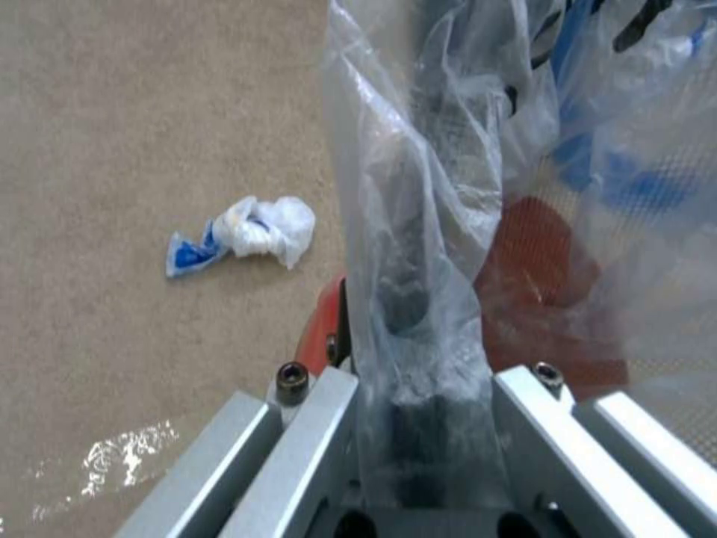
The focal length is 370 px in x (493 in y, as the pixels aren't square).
depth of the spot at pixel (37,253)
[A] 24.8 cm
[B] 42.6 cm
[C] 73.0 cm
[B] 42.6 cm
Does the spot at pixel (17,359) appear closer to the camera than the spot at pixel (128,252) in this picture?
[A] No
[B] Yes
[B] Yes
Quick one: the spot at pixel (252,222) or the spot at pixel (145,476), which is farther out from the camera?
[A] the spot at pixel (145,476)
[B] the spot at pixel (252,222)
[B] the spot at pixel (252,222)
